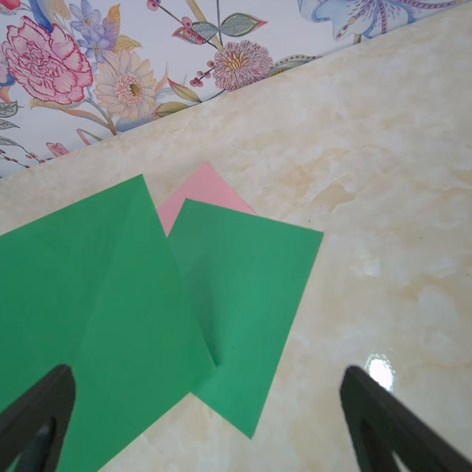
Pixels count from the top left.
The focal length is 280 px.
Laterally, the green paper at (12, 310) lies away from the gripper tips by 121 mm left.
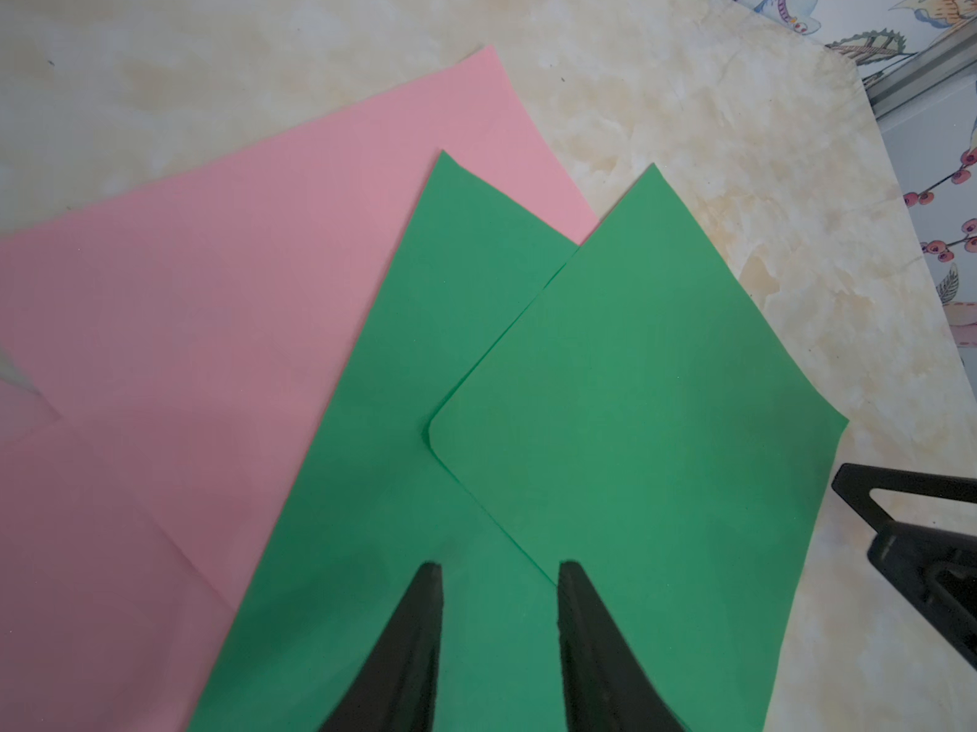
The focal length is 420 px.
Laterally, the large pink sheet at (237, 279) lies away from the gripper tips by 78 mm left.
